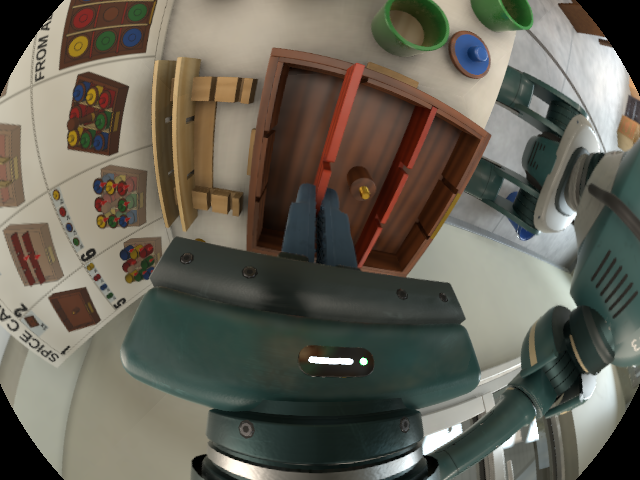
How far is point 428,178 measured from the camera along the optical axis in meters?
0.20

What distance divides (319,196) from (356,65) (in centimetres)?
8.1

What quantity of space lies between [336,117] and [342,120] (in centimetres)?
1.1

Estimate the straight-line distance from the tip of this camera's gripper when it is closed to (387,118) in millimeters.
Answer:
105

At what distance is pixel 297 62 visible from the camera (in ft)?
0.36

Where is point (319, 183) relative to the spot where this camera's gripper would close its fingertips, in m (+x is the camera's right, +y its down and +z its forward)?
(0.002, -0.004, -0.025)

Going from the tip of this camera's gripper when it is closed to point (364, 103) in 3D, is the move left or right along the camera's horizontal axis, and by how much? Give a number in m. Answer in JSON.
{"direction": "right", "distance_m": 0.042}

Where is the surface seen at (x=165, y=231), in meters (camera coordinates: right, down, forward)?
(-0.219, -0.012, 0.244)

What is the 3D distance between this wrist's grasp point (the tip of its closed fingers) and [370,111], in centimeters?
9.9

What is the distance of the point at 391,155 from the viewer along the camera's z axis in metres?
0.19

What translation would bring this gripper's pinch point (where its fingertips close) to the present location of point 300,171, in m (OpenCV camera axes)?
(-0.017, -0.038, 0.053)

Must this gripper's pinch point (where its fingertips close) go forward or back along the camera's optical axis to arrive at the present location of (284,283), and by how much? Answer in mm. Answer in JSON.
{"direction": "back", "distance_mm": 90}

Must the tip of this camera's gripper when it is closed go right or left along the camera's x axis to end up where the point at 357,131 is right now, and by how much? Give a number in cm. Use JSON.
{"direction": "right", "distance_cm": 3.7}

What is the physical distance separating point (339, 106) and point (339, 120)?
14 mm

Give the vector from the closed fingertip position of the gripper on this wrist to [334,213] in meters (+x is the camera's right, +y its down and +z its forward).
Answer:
(0.011, 0.015, -0.031)

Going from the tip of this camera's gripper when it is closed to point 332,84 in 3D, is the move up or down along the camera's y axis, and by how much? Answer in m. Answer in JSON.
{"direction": "up", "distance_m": 0.103}

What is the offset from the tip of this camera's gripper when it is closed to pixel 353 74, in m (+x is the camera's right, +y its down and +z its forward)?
(0.020, -0.053, -0.067)

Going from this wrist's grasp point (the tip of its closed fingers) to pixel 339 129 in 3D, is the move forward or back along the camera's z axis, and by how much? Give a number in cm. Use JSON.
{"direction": "back", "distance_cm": 4.6}

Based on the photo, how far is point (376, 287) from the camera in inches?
2.65

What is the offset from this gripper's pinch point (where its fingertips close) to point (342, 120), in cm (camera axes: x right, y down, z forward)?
(1.5, -3.3, -5.0)
